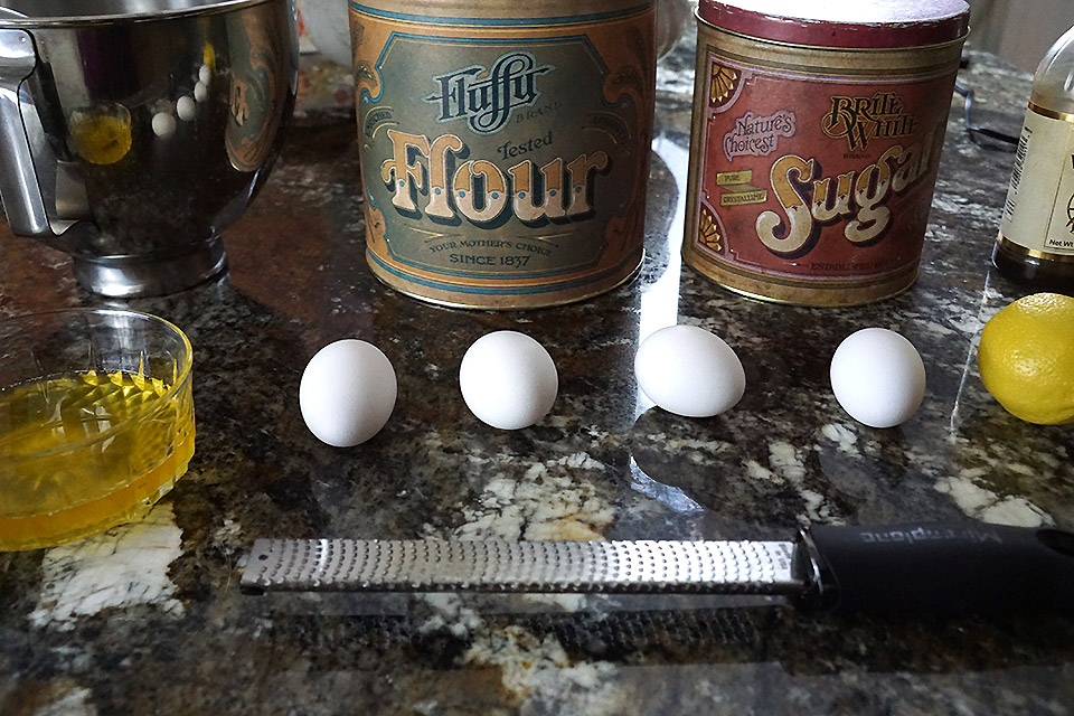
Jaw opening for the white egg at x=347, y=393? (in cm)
4.2 centimetres
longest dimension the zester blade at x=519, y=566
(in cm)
20.8 centimetres
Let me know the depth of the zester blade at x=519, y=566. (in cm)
56.1 centimetres
